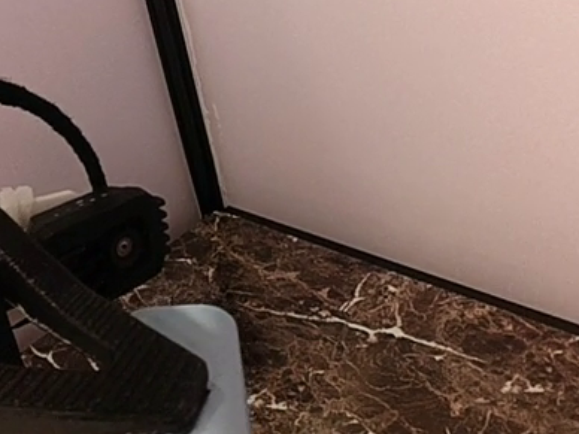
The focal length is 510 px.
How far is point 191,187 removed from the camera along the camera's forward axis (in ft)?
2.652

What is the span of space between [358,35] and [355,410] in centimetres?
37.7

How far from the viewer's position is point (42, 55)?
55.3cm

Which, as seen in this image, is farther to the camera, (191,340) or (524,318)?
(524,318)

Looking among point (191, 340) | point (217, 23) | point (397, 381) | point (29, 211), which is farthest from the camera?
point (217, 23)

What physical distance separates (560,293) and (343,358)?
252 millimetres

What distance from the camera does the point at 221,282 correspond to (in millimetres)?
637

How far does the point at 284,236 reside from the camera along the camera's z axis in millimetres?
705

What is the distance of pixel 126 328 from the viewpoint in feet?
0.289

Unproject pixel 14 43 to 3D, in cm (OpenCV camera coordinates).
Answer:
(-32.1, -20.6, 51.8)

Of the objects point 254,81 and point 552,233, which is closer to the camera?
point 552,233

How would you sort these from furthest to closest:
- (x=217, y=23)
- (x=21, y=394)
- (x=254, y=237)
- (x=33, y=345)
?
(x=254, y=237) > (x=217, y=23) > (x=33, y=345) > (x=21, y=394)

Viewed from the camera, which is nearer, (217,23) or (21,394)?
(21,394)

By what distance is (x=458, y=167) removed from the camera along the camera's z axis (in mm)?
524

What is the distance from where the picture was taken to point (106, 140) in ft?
2.171

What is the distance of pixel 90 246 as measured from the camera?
0.166 metres

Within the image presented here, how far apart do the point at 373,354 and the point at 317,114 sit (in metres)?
0.287

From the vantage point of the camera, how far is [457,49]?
18.03 inches

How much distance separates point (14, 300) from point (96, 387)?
0.042 metres

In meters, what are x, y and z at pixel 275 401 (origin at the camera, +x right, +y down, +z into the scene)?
(-0.011, 0.180, 0.477)

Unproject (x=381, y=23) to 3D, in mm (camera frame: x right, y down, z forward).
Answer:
(97, -196, 493)

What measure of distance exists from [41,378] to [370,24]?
501 mm

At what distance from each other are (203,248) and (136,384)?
2.082ft
